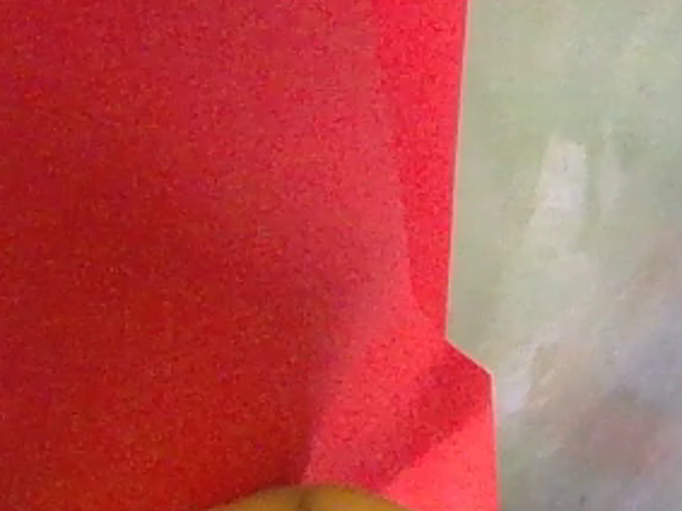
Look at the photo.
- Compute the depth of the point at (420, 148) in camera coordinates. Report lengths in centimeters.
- ~9.5 cm
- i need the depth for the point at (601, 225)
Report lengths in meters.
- ~0.136 m
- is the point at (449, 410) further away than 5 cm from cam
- Yes
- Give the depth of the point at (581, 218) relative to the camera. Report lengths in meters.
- ~0.131 m
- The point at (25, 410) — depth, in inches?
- ~2.7 in
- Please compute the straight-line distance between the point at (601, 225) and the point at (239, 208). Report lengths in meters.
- ~0.075 m
